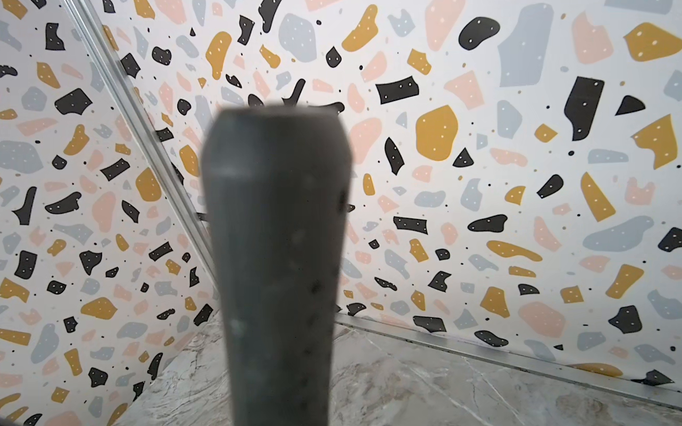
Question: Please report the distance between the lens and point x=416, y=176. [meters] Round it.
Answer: The depth of point x=416, y=176 is 0.50 meters.

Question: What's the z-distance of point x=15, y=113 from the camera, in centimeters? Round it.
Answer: The distance between the lens and point x=15, y=113 is 56 centimeters.

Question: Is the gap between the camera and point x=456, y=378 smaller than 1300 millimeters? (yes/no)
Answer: yes

